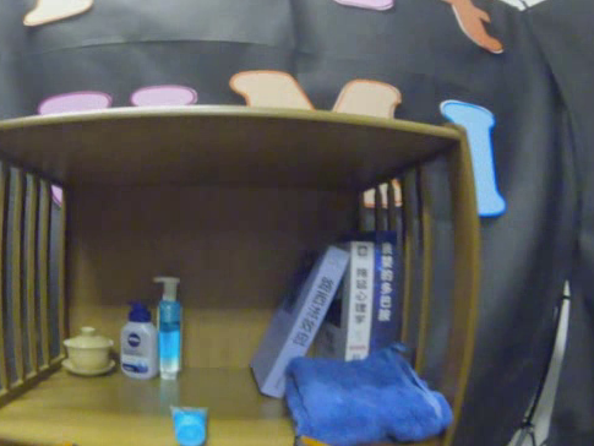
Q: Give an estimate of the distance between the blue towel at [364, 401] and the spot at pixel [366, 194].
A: Just about 46.0 cm.
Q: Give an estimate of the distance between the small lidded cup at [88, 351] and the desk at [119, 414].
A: Just about 18.1 cm.
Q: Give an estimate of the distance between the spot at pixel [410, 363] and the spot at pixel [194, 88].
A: Just about 66.9 cm.
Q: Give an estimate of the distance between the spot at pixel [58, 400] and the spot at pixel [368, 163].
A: Just about 56.6 cm.
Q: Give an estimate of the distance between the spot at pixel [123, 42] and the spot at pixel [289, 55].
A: Just about 35.2 cm.
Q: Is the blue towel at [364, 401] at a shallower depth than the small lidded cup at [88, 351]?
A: yes
